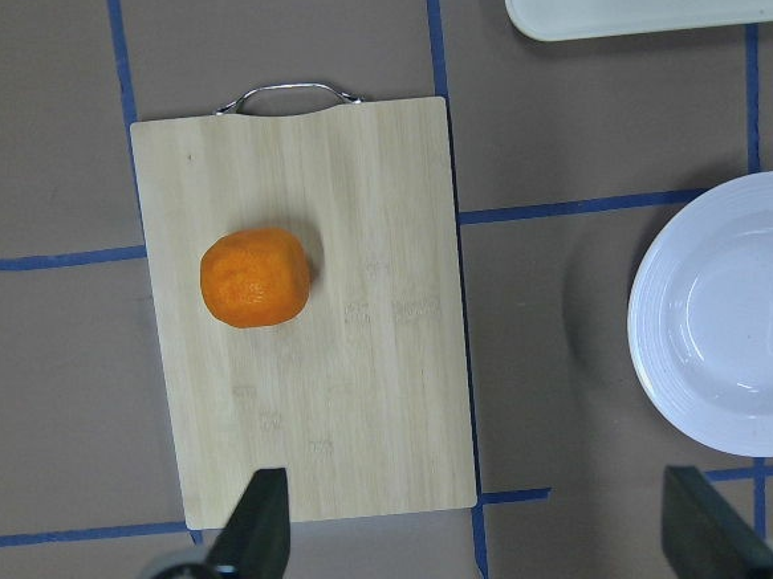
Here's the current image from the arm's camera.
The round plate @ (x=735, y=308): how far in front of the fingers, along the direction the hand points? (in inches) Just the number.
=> 13.3
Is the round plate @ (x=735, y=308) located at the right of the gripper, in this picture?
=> Yes.
